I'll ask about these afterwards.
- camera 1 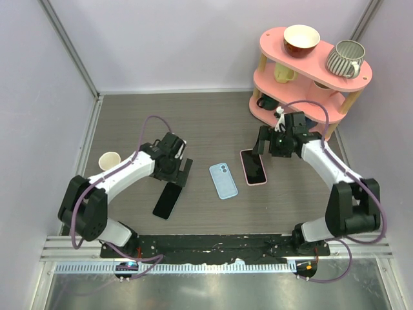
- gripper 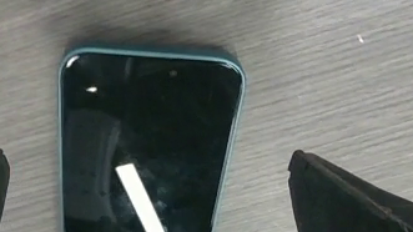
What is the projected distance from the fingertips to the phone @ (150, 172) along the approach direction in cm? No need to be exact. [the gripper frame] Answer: 3 centimeters.
